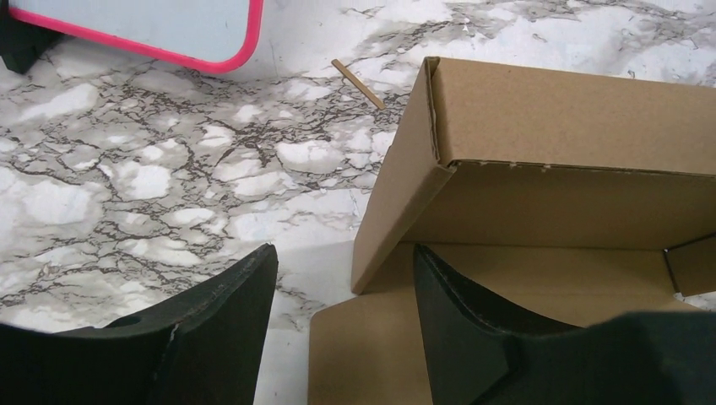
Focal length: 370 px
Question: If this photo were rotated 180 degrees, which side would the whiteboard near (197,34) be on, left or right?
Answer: right

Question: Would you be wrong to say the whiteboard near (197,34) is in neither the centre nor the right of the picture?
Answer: no

